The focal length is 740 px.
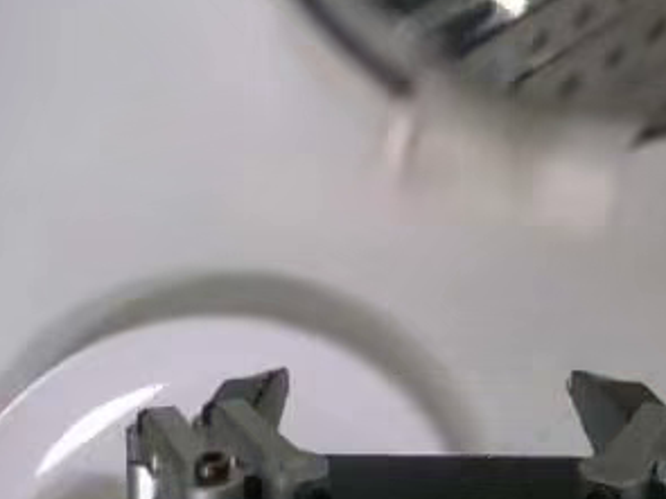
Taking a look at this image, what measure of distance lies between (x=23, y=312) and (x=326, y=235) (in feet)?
0.603

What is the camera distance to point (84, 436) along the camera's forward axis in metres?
0.452

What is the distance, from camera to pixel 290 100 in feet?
1.497

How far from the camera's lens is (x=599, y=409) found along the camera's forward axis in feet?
0.643

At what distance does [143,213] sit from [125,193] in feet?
0.053

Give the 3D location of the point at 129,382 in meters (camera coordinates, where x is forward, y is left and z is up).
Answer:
(0.449, 0.118, -0.077)

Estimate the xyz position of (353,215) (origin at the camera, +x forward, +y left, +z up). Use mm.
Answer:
(459, -13, 21)

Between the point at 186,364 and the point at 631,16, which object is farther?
the point at 186,364

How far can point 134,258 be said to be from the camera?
45.6 centimetres

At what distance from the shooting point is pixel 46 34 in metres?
0.452

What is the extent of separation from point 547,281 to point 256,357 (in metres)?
0.188

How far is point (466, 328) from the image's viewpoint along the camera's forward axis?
18.20 inches

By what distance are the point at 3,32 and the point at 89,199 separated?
11.2cm

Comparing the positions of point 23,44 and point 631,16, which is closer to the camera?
point 631,16

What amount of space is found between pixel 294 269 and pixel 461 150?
5.05 inches

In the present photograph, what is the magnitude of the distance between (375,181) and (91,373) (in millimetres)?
201

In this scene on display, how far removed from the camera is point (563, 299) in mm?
464

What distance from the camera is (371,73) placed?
1.501 ft

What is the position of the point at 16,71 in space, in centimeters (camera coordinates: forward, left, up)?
(45.2, 18.8, 10.7)

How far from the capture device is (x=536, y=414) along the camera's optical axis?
0.465m

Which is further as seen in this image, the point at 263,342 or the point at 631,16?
the point at 263,342
